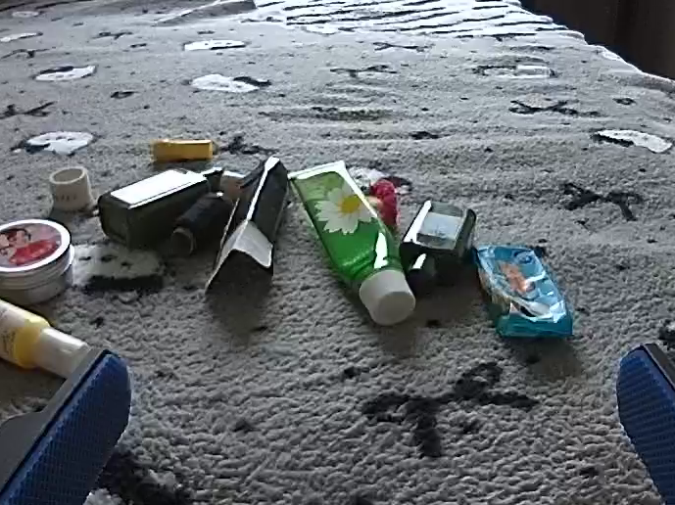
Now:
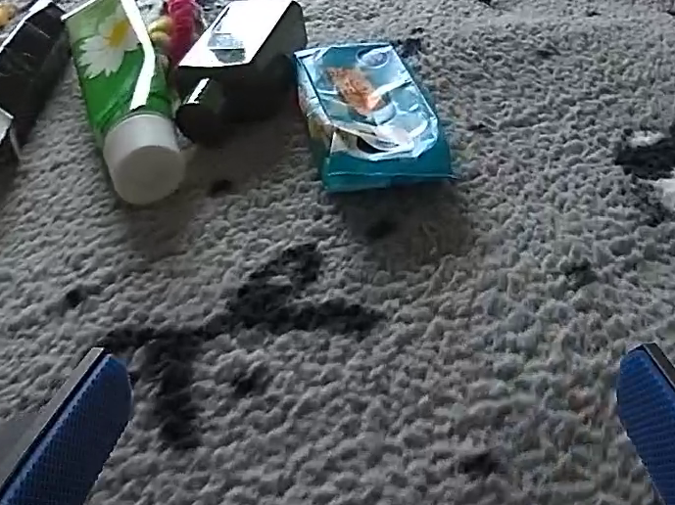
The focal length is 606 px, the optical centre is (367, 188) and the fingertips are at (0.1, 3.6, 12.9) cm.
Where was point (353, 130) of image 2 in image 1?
[519, 302]
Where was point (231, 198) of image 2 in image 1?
[441, 330]
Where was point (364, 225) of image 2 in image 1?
[523, 356]
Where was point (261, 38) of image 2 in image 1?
[455, 234]
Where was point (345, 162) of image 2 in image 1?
[516, 320]
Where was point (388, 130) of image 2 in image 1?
[536, 305]
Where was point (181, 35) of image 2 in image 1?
[390, 216]
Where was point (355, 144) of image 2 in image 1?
[521, 310]
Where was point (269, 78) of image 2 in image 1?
[458, 260]
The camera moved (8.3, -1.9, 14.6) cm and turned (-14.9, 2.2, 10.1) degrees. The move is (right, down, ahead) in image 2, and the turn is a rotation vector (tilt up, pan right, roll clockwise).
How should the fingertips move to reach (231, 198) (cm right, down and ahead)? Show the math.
Match in image 1: (441, 330)
Lens distortion: small
Corrected for the turn = (441, 330) rotated by (14.9, -2.2, -10.1) degrees = (425, 158)
Shift in x = 425 - 231 = 194 px
Pixels from centre = 425 - 367 = 58 px
Depth = (focal length × move right - pixels from centre × move ahead) / shift = (606 × 8.3 - 58 × 14.6) / 194 = (5029.8 - 846.8) / 194 = 4183 / 194 = 21.6 cm
Right of the camera = (x - centre x) × depth / focal length = (231 - 367) × 21.6 / 606 = -4.8 cm
Down from the camera = (y - centre y) × depth / focal length = (198 - 188) × 21.6 / 606 = 0.4 cm
From the fingertips = (right, down, depth) - fingertips = (-4.8, 0.4, 21.6) - (0.1, 3.6, 12.9) = (-4.9, -3.2, 8.7) cm
Would closing now pinch that exact spot? no
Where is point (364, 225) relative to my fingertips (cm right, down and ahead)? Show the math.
Match in image 1: (523, 356)
Lens distortion: too large to triangulate
Depth by eye ≈ 19.3 cm
Right of the camera = (x - centre x) × depth / focal length = (364 - 367) × 19.3 / 606 = -0.1 cm
Down from the camera = (y - centre y) × depth / focal length = (225 - 188) × 19.3 / 606 = 1.2 cm
From the fingertips = (right, down, depth) - fingertips = (-0.1, 1.2, 19.3) - (0.1, 3.6, 12.9) = (-0.2, -2.4, 6.4) cm
Would closing now pinch that exact spot? no
